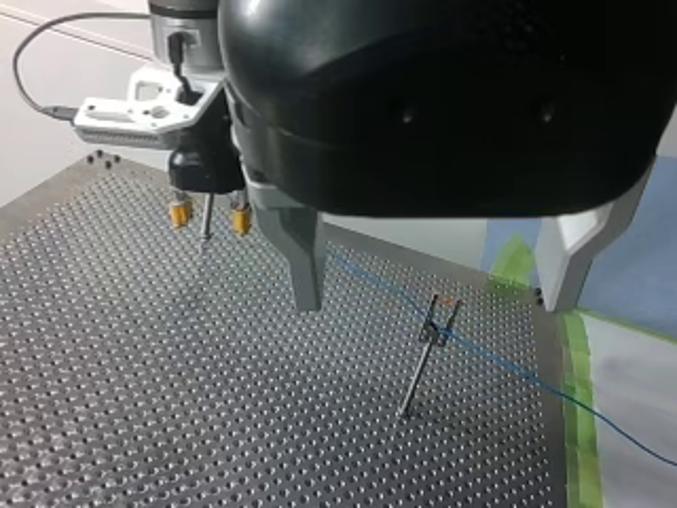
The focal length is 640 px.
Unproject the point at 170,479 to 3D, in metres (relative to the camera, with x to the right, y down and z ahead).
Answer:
(-0.153, 0.206, 0.595)

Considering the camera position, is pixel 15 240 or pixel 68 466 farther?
pixel 15 240

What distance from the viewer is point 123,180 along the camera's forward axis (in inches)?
41.59

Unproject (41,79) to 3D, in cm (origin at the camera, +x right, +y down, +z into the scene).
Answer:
(-70.6, -41.5, 160.6)

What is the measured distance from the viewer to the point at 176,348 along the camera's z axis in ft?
2.46

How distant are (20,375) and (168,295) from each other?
0.679 ft

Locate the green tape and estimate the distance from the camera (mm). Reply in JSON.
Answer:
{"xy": [576, 422], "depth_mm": 791}

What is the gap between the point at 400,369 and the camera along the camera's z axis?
2.641ft

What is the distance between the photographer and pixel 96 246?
88.2 cm

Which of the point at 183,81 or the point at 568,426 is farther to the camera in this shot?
the point at 568,426

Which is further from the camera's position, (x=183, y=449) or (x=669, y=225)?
(x=669, y=225)

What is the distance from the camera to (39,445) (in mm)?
598

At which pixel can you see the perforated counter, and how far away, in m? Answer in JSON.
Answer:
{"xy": [140, 403], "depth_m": 0.666}

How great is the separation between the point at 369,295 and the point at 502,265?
281mm

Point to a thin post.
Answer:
(415, 373)

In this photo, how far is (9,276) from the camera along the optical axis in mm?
791

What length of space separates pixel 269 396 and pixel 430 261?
17.37 inches

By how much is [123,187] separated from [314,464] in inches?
23.31

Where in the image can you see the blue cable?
[506, 363]

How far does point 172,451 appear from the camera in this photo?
2.043 ft

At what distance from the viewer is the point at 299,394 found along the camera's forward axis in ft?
2.38

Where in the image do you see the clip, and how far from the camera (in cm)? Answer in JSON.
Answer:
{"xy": [434, 331], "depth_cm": 67.5}
